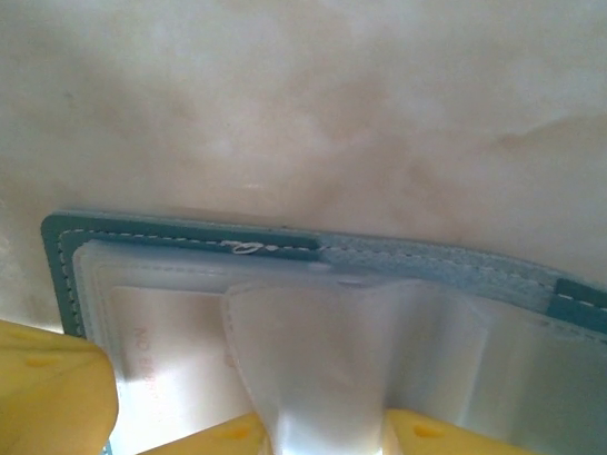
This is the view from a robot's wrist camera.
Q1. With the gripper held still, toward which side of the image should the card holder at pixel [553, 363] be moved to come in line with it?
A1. left

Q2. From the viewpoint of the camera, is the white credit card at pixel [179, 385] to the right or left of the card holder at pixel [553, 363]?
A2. left

